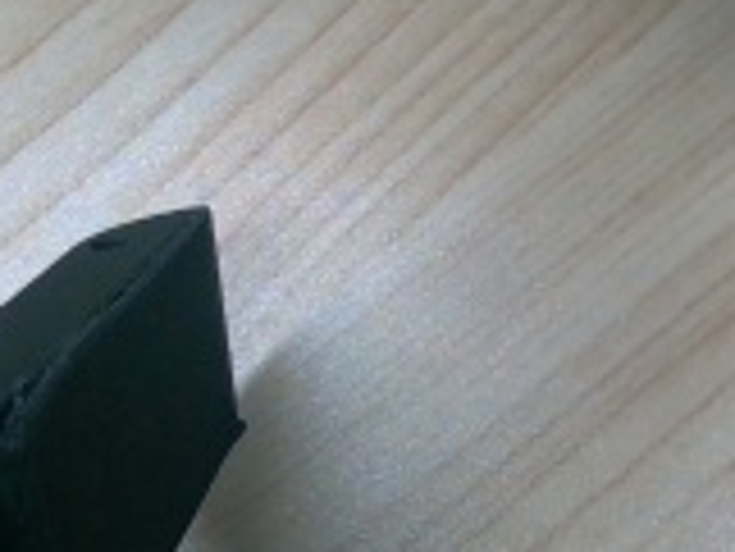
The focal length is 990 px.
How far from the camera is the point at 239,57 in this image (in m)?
0.126

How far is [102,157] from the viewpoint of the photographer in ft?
0.400

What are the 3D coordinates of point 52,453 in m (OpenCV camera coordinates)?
(-0.020, 0.012, 0.068)

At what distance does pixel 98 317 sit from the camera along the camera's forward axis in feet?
0.247

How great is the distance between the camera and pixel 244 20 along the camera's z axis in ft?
0.420

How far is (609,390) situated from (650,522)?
14 mm

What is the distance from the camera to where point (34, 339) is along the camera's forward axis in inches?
2.90

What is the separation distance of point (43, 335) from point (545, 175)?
0.059m

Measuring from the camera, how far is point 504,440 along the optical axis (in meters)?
0.100

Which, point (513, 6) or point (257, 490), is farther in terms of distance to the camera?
point (513, 6)

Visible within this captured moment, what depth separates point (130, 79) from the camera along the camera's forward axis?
0.415 feet

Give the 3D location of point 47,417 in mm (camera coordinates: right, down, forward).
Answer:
(-20, 9, 68)

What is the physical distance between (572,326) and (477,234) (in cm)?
1.5

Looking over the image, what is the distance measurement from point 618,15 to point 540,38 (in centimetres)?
1.0

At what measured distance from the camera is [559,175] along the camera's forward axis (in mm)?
112

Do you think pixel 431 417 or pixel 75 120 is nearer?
pixel 431 417

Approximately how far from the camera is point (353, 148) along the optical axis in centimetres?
11.8

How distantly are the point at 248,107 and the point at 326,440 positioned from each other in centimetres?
4.3

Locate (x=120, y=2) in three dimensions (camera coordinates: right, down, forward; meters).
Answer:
(-0.030, -0.034, 0.132)

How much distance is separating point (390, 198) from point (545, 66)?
0.084 ft
